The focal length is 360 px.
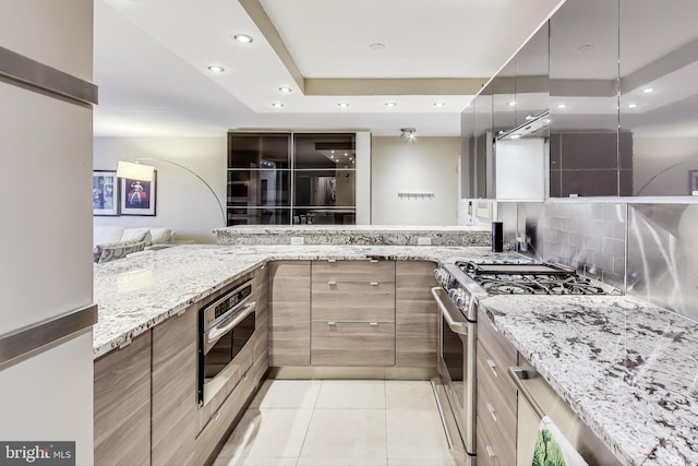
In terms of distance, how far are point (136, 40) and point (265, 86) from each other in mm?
971

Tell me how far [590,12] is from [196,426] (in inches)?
88.4

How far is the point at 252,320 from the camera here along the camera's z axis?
89.6 inches

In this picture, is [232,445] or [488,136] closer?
[232,445]

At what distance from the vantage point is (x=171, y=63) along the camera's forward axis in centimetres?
298

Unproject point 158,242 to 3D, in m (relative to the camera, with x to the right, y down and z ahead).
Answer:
(-3.02, 0.16, 5.70)

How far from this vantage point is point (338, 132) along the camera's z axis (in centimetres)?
548

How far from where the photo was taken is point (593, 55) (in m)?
1.27

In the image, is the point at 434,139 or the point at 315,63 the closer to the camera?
the point at 315,63

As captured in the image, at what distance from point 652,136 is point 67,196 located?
1418 millimetres

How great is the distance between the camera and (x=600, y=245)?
1.73m

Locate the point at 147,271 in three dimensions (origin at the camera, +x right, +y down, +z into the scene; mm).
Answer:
(-1113, 211, 1988)

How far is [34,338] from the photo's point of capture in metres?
0.61

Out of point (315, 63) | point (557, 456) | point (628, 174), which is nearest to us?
point (557, 456)

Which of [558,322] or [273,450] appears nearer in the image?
[558,322]

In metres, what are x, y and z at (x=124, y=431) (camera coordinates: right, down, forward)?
(-0.67, 0.59, 1.08)

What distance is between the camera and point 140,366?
3.79ft

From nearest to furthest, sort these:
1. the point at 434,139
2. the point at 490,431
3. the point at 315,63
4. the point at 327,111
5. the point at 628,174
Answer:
1. the point at 628,174
2. the point at 490,431
3. the point at 315,63
4. the point at 327,111
5. the point at 434,139

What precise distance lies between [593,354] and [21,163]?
129cm

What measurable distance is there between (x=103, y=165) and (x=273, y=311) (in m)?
5.46

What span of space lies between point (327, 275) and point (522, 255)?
56.6 inches

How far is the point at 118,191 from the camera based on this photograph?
636cm

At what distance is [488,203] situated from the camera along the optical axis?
454 cm
